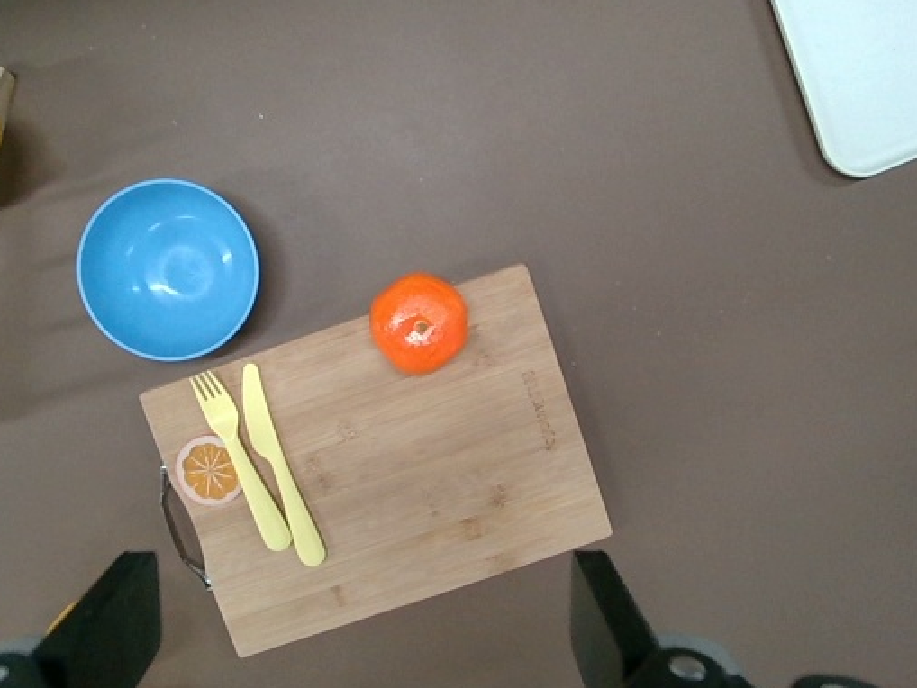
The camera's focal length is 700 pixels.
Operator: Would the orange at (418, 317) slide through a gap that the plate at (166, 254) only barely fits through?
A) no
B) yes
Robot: B
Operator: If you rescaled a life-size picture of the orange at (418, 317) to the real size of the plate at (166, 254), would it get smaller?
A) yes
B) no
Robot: B
